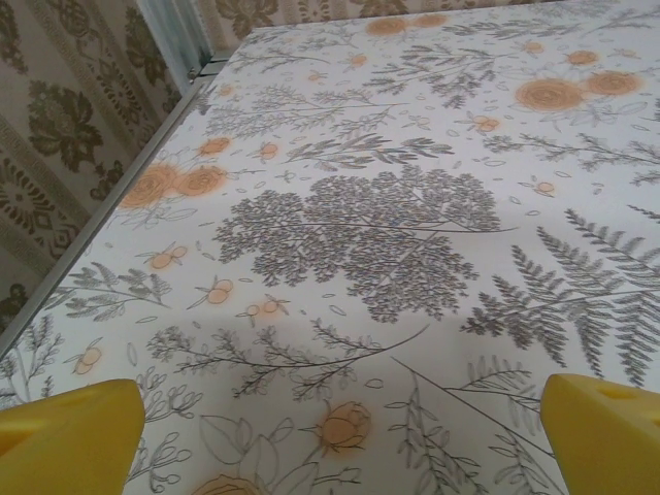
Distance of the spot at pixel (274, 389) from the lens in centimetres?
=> About 16.9 cm
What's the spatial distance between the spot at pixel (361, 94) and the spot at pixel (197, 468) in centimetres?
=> About 26.7 cm
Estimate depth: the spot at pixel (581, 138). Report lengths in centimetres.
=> About 23.7 cm
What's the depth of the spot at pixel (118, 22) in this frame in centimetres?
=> About 37.2 cm
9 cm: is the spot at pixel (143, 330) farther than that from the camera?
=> Yes
